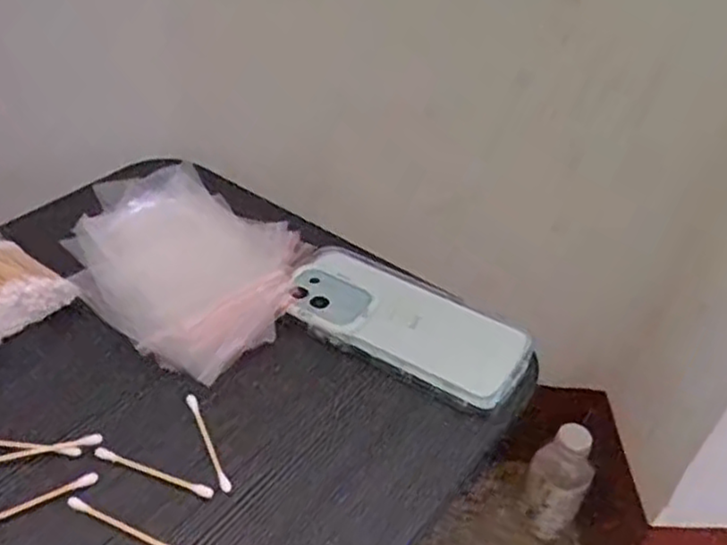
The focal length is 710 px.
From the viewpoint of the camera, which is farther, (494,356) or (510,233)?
(510,233)

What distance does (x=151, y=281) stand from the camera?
459mm

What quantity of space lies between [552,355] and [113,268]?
538 millimetres

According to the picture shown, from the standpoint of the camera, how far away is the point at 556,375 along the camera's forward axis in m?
0.846

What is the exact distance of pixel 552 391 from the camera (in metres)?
0.853

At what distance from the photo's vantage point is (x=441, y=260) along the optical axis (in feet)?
2.644

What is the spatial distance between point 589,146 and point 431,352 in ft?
0.938

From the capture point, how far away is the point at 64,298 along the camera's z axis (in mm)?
456

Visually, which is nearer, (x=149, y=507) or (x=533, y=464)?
(x=149, y=507)

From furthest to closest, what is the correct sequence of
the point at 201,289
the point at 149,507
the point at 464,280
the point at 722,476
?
the point at 464,280
the point at 722,476
the point at 201,289
the point at 149,507

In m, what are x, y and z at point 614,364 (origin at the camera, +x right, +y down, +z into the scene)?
(0.279, 0.103, 0.786)

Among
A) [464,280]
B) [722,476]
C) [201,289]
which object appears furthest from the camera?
[464,280]

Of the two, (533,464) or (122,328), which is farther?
(533,464)

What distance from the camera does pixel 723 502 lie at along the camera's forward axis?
0.710 metres

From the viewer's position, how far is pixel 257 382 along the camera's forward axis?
45.7 cm

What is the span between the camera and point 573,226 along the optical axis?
2.281 ft

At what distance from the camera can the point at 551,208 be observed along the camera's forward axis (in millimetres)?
687

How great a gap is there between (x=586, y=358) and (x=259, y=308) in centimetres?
48.0

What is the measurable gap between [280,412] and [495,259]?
39.4cm

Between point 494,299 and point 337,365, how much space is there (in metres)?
0.400

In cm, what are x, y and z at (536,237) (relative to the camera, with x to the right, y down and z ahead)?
(17.8, -3.6, 72.6)

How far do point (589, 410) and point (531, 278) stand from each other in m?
0.187

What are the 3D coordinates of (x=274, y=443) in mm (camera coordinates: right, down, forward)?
(-56, 107, 443)
